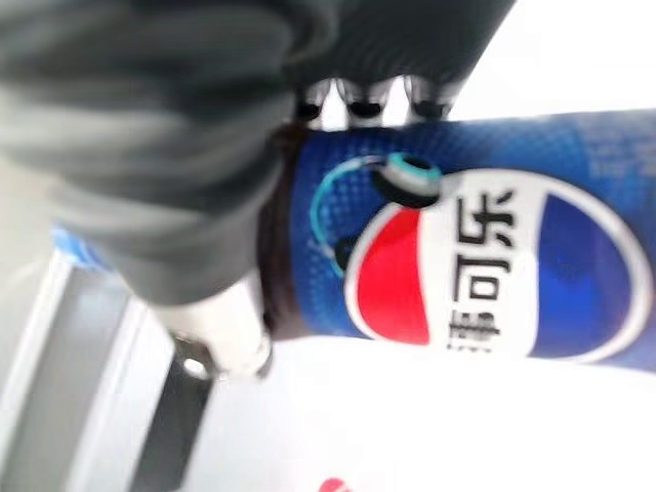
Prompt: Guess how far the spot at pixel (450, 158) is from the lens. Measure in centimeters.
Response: 7.3 centimeters or so.

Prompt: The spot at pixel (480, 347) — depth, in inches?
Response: 2.9 inches from the camera.

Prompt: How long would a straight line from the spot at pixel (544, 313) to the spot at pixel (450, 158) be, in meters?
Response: 0.037 meters

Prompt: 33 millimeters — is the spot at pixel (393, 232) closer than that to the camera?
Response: no

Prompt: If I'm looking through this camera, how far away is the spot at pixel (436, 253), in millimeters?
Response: Around 71 millimeters.

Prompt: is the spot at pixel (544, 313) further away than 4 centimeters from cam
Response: yes

